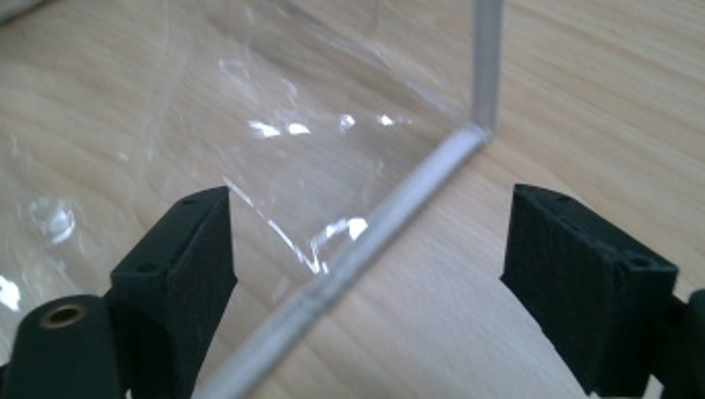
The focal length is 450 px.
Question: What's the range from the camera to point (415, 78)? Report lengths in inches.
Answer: 8.8 inches

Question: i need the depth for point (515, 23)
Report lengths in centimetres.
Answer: 24.9 centimetres

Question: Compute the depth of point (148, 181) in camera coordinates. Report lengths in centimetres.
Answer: 18.8 centimetres

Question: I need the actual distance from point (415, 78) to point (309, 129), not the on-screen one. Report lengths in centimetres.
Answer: 6.2 centimetres

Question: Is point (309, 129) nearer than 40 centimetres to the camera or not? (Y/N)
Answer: Y

